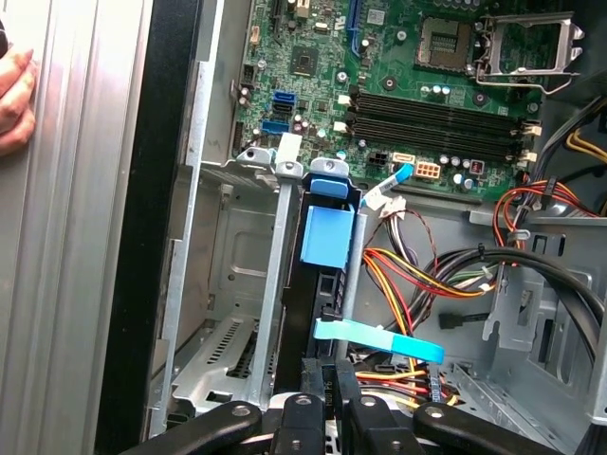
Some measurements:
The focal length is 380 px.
Point (534, 190) appears at a camera distance of 276 millimetres.
Along the camera's viewing axis, point (281, 69) is 306 millimetres out.
The depth of point (303, 197) is 172 millimetres.
The distance from the camera to point (327, 131) comes out to 306 millimetres.
The z-distance from the camera to point (25, 120) is 319 millimetres.
